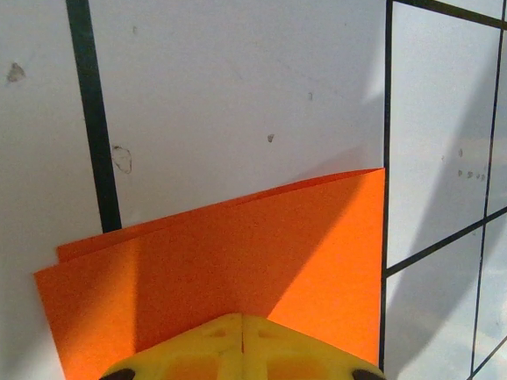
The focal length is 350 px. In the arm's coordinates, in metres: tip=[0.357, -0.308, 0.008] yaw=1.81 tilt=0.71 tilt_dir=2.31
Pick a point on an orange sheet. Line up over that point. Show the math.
Orange sheet: at (288, 254)
Spot straight below the gripper: (236, 332)
Gap right in the picture ≈ 0.016 m
Gap up in the picture ≈ 0.020 m
Picture right, in the arm's axes = (cos(yaw), sin(yaw)) = (cos(1.81), sin(1.81)) = (-0.237, 0.972)
Picture up, in the arm's axes = (-sin(yaw), cos(yaw)) = (-0.972, -0.237)
Move = gap right × picture right + gap up × picture up = 0.016 × (-0.237, 0.972) + 0.020 × (-0.972, -0.237) = (-0.023, 0.011) m
New position = tip + move = (0.357, -0.308) + (-0.023, 0.011) = (0.334, -0.297) m
Distance to move = √((-0.023)² + 0.011²) = 0.025 m
Lined up to begin with (within 0.02 m)? 0.025 ≥ 0.02, so no
